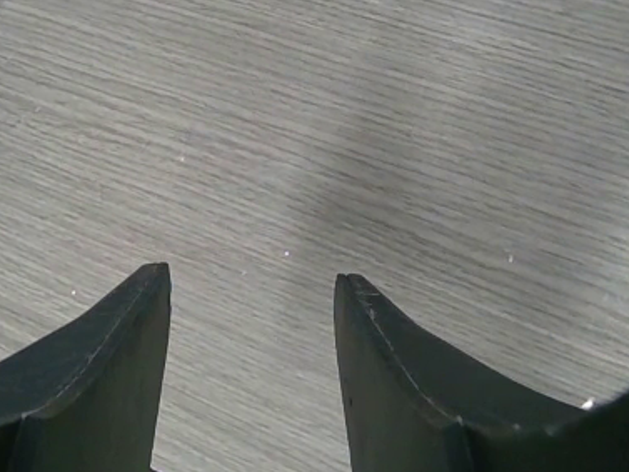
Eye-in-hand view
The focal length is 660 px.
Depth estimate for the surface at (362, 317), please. 11.3 centimeters
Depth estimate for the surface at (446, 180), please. 21.9 centimeters
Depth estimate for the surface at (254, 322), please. 24.5 centimeters
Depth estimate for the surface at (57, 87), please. 24.8 centimeters
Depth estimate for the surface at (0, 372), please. 8.4 centimeters
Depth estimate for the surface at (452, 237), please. 22.2 centimeters
